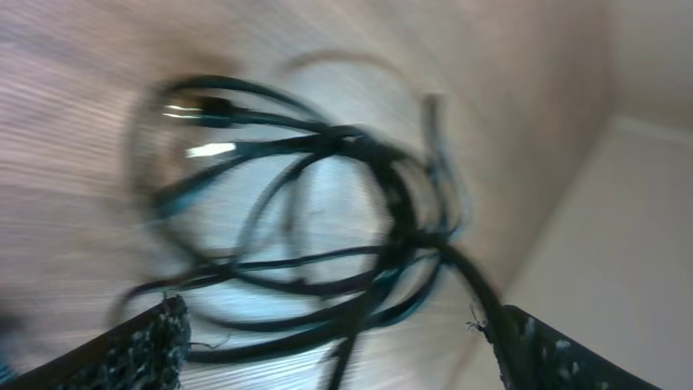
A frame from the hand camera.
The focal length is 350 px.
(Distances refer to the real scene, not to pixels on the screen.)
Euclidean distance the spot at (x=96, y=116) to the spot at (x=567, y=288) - 87 centimetres
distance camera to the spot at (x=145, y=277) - 19 centimetres
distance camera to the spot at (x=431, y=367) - 64 centimetres
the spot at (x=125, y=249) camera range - 18 centimetres
